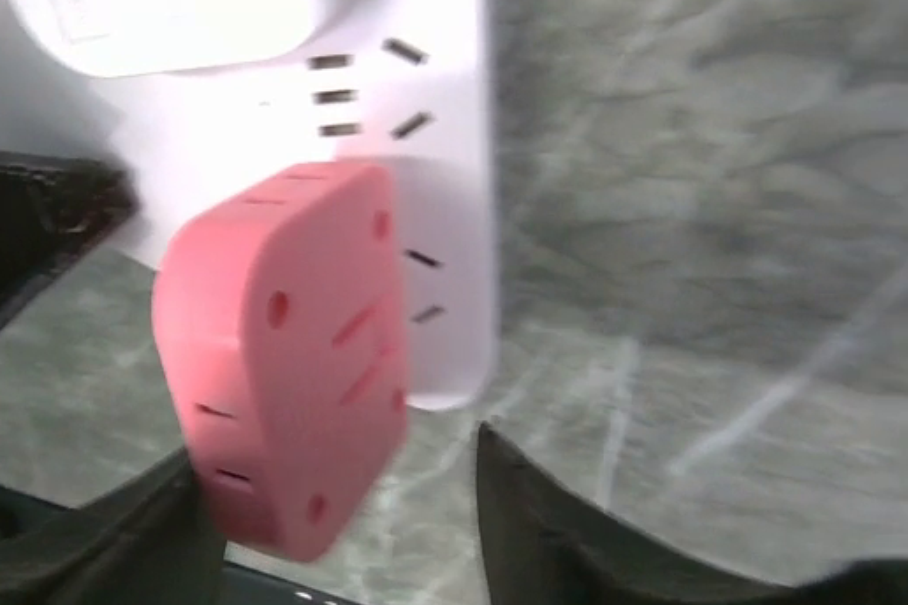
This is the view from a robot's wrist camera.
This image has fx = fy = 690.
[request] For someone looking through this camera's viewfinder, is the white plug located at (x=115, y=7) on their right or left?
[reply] Left.
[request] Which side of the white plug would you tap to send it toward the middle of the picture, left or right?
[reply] Left.
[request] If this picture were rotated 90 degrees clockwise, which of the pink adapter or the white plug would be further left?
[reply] The pink adapter.
